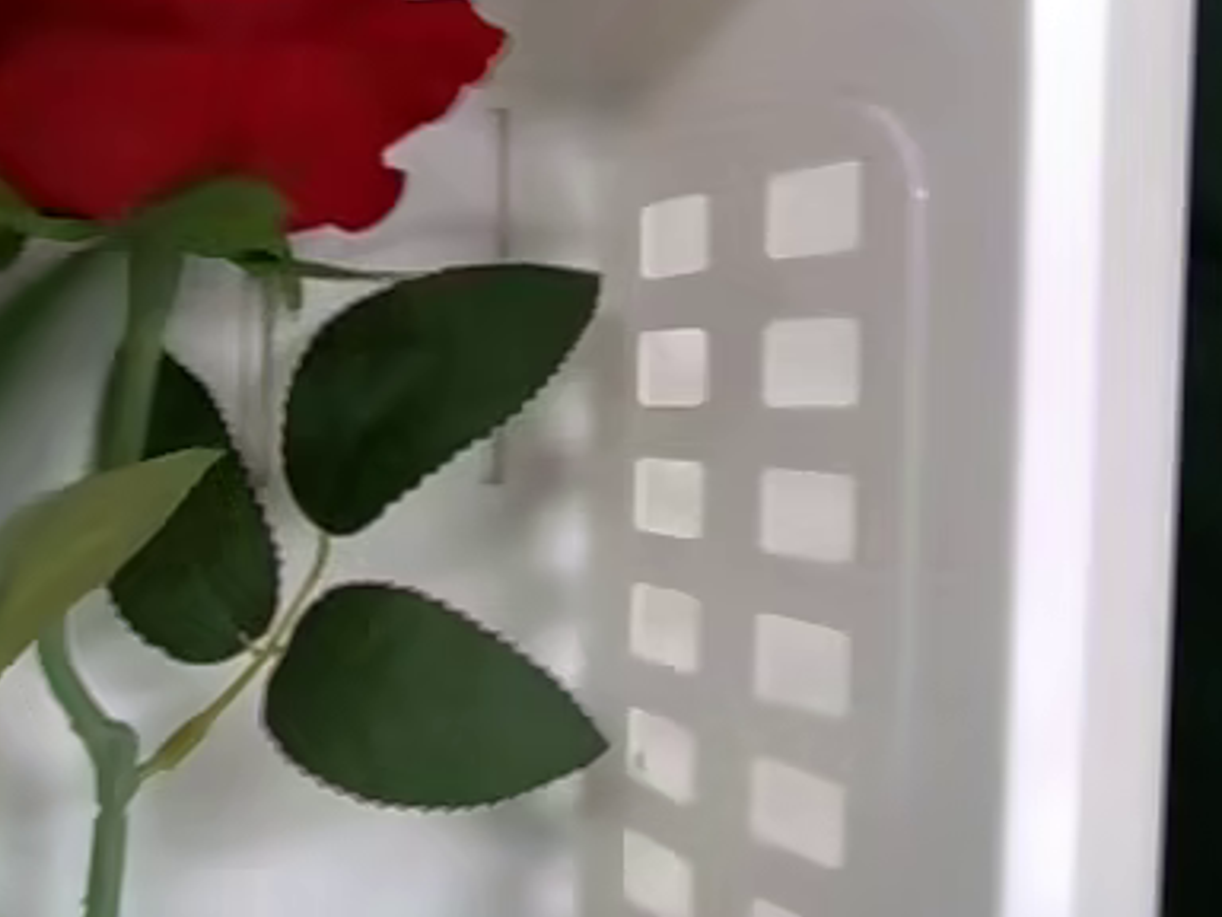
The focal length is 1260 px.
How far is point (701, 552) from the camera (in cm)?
22.9
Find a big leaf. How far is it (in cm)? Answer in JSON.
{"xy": [370, 692], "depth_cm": 19.7}
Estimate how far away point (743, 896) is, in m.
0.22
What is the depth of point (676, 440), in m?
0.23
